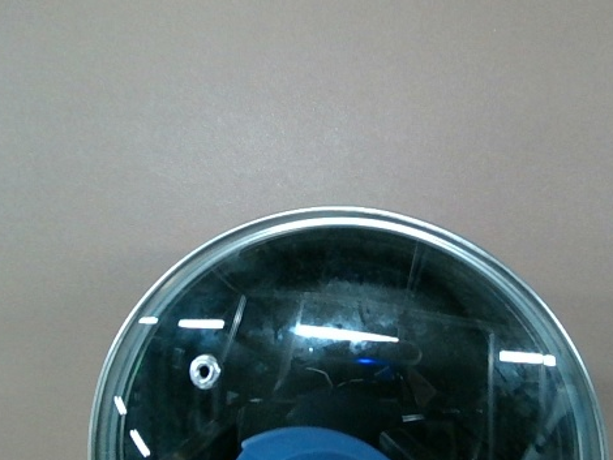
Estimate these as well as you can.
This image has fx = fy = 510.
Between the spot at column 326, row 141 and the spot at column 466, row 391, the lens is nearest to the spot at column 466, row 391.
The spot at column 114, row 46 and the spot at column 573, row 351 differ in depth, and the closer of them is the spot at column 573, row 351.
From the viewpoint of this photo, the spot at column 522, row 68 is 26.0 centimetres away.
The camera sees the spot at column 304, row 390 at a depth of 16.9 centimetres.
